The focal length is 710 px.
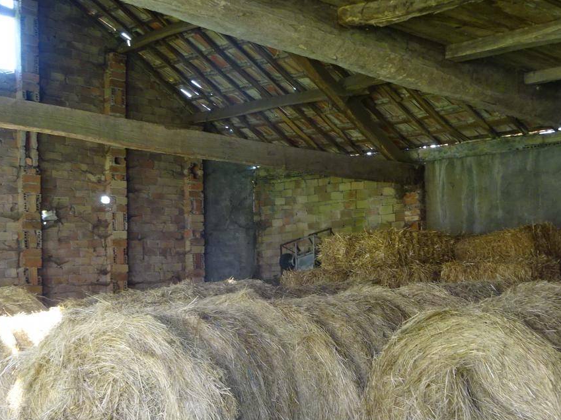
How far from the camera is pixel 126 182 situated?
36.6 feet

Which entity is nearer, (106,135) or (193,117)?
(106,135)

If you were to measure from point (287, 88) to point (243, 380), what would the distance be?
7169 mm

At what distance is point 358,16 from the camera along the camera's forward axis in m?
4.63

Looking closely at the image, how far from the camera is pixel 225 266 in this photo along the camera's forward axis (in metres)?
12.5

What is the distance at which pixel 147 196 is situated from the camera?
11.5m

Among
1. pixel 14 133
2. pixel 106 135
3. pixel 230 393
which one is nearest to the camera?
pixel 230 393

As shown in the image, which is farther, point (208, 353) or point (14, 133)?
point (14, 133)

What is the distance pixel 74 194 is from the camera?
10.5 meters

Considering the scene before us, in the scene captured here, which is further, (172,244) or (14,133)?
(172,244)

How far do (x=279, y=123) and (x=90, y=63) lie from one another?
307cm

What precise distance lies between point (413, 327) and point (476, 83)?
253cm

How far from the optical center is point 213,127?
12.4 m

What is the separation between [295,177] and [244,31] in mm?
7950

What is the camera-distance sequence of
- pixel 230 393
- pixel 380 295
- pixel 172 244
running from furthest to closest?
pixel 172 244 → pixel 380 295 → pixel 230 393

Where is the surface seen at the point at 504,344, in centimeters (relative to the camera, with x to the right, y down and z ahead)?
(109, 66, 342)

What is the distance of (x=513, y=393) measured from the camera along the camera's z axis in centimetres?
340

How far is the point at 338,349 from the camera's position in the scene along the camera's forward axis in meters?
4.27

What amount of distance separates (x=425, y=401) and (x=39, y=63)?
8.43m

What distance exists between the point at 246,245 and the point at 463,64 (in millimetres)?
7636

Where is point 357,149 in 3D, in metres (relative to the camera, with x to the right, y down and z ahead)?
(1.17, -0.91, 11.01)

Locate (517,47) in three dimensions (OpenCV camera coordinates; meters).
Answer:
(1.63, -1.11, 5.02)

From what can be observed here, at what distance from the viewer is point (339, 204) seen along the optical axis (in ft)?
38.2
